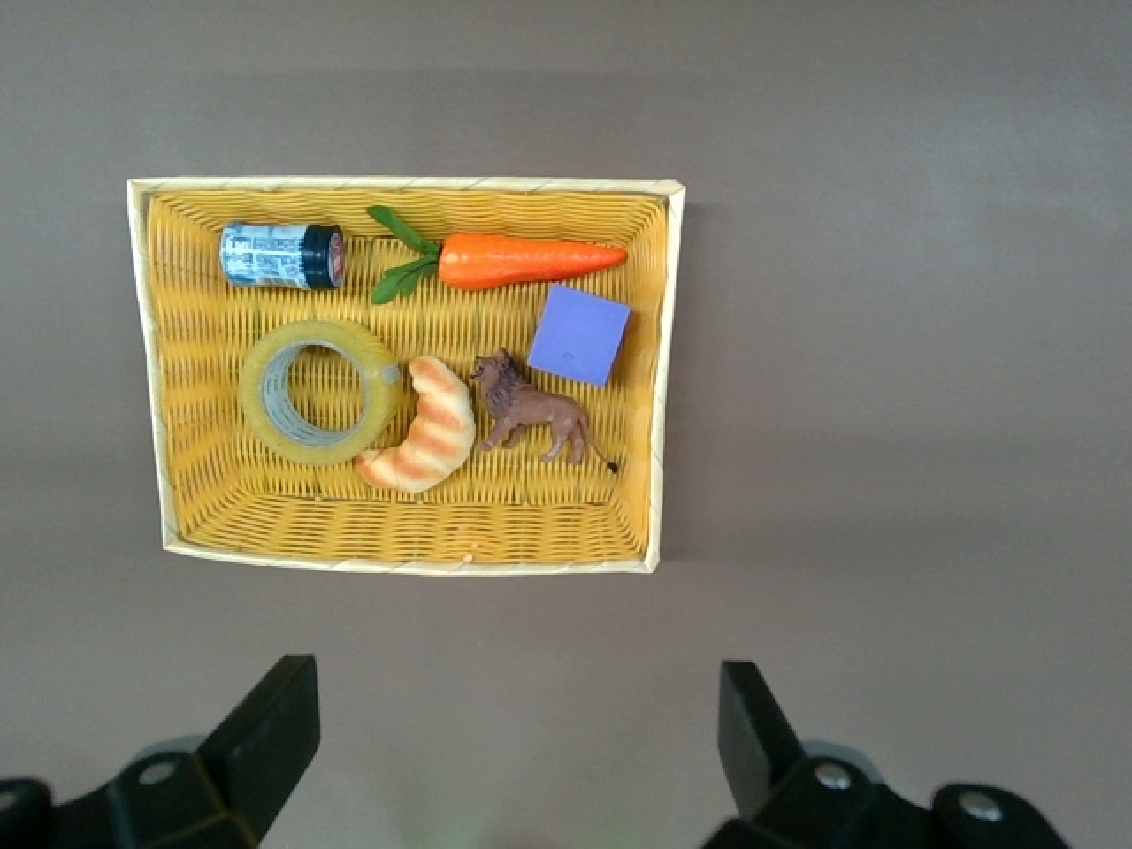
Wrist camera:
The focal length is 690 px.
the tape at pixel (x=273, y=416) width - 4.7 in
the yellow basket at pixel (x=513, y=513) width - 15.1 in
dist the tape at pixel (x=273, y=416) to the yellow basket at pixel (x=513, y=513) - 8.1 in
